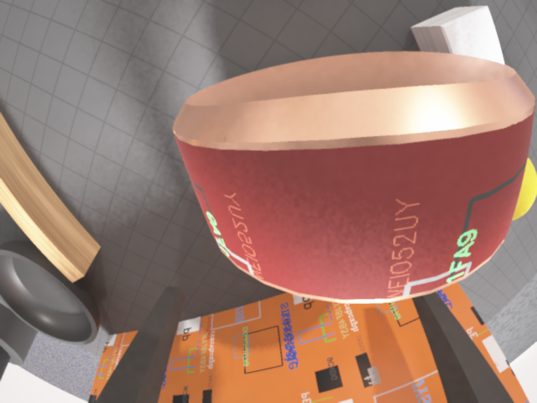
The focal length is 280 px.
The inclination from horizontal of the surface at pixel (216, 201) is 50°.
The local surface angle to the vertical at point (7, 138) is 0°.
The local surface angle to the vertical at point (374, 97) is 42°.
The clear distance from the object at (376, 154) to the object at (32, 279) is 11 centimeters.
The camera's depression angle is 59°.
